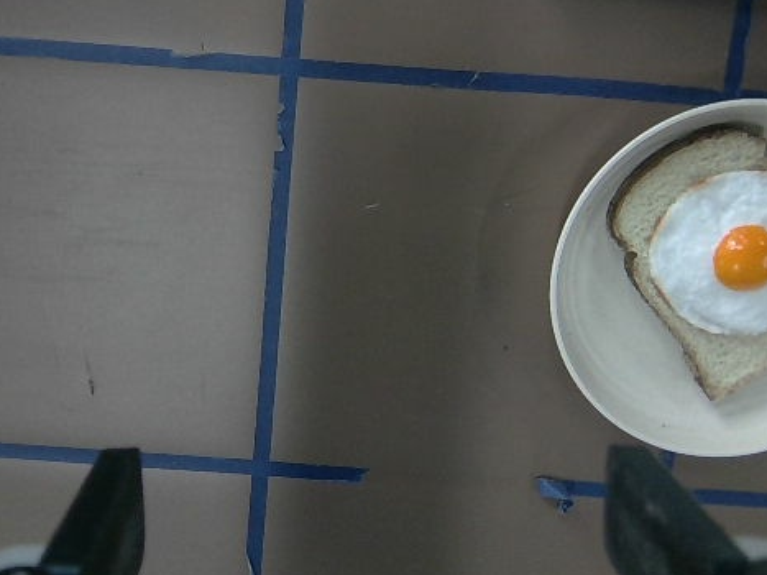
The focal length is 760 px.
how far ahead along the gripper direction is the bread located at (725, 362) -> 260 millimetres.
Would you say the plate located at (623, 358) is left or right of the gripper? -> Right.
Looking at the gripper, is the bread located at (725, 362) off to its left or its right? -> Right.
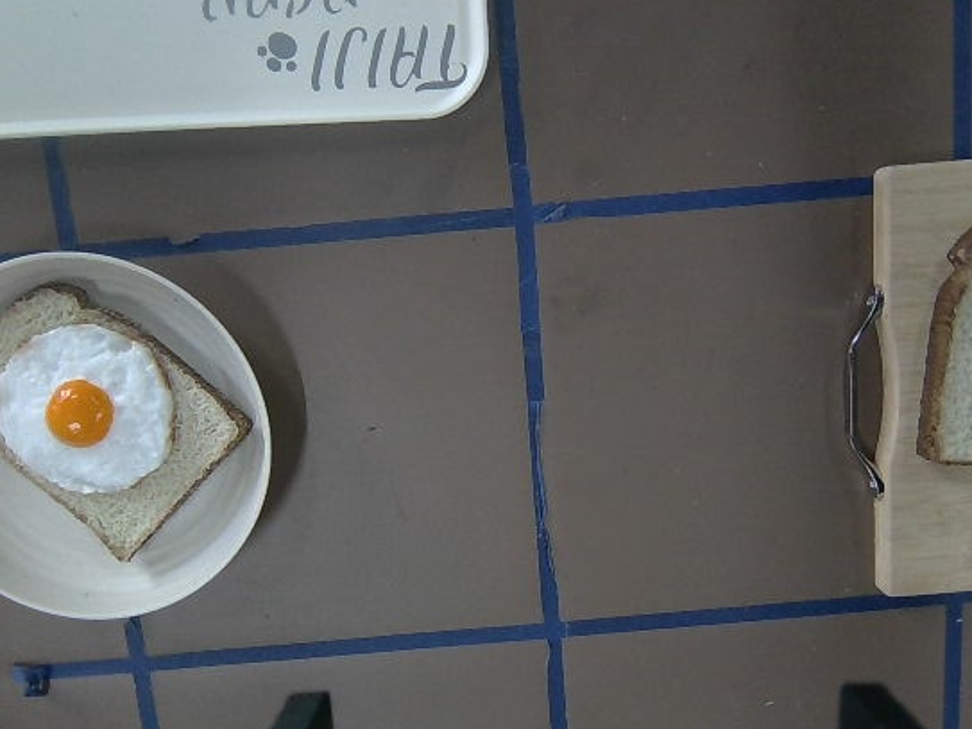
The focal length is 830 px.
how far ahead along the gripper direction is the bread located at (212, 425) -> 290 millimetres.
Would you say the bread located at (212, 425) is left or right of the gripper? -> Left.
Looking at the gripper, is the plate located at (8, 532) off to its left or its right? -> Left.
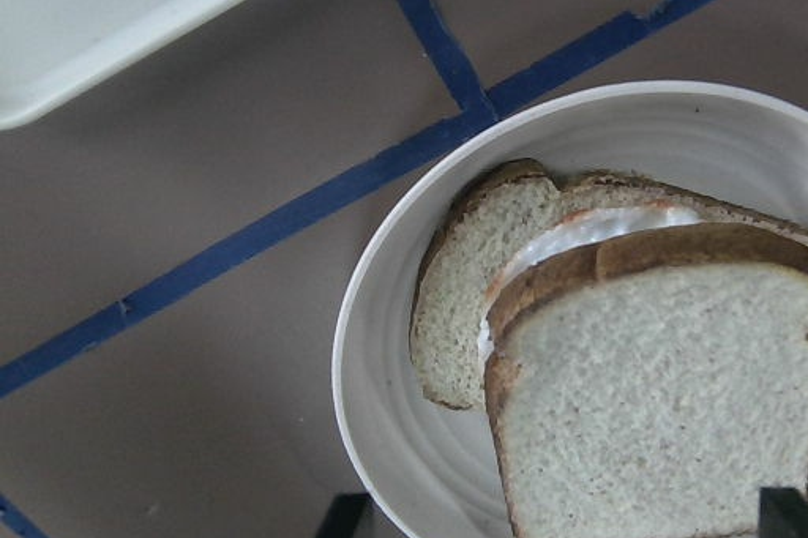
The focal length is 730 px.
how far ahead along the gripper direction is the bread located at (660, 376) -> 58 millimetres.
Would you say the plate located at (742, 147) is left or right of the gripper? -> Right.
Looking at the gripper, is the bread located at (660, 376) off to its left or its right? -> Right.
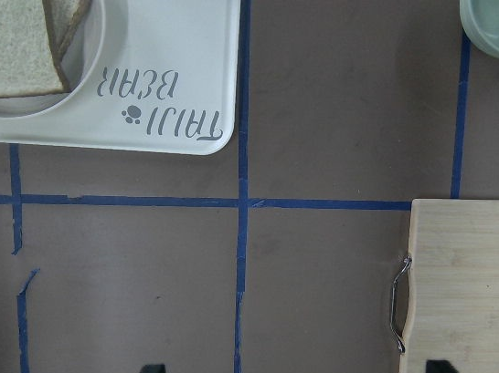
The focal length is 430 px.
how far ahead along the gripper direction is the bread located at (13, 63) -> 266 millimetres.
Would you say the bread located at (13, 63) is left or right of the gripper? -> Left.
